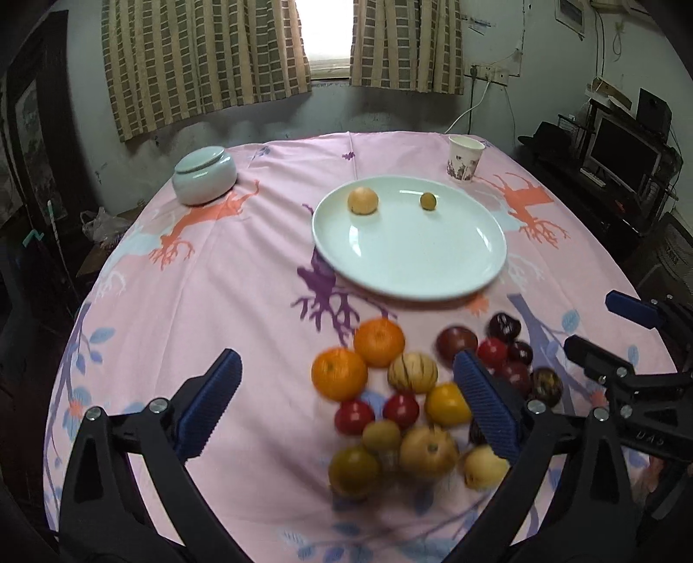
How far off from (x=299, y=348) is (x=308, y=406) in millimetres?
60

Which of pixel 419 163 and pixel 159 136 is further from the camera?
pixel 159 136

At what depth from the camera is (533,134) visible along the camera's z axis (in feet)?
3.351

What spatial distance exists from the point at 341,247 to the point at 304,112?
924 mm

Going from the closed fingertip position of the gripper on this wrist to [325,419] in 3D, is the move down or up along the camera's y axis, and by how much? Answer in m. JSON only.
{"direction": "down", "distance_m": 0.086}

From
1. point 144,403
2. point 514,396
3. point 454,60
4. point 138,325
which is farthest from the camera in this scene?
point 454,60

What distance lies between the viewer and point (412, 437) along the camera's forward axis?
163mm

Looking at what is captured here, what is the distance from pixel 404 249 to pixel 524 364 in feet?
0.656

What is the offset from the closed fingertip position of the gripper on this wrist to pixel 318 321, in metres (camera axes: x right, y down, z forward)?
(-0.028, 0.013, 0.138)

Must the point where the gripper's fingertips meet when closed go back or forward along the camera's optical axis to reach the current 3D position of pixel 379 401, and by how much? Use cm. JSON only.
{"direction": "forward", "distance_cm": 7.9}

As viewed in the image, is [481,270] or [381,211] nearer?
[481,270]

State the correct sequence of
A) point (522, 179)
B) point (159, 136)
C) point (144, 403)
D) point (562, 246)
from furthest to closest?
point (159, 136) → point (522, 179) → point (562, 246) → point (144, 403)

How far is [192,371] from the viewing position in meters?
0.224

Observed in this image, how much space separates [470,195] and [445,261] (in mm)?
200

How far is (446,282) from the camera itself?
29.2cm

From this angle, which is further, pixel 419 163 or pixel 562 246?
pixel 419 163

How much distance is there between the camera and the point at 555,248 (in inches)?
12.68

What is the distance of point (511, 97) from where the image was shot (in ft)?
2.960

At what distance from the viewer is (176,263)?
0.335 m

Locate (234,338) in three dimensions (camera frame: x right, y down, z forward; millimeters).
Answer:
(-117, 67, 254)

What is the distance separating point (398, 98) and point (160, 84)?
103.6cm

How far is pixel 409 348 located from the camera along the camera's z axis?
0.240 metres

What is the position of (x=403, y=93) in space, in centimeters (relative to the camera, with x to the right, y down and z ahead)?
(24.6, -77.6, 93.5)

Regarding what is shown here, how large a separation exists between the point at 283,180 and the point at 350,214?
0.184 m

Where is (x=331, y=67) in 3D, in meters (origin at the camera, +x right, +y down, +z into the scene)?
(-0.058, -0.843, 0.844)

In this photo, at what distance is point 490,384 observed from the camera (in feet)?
0.260

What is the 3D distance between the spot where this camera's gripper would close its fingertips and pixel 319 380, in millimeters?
84
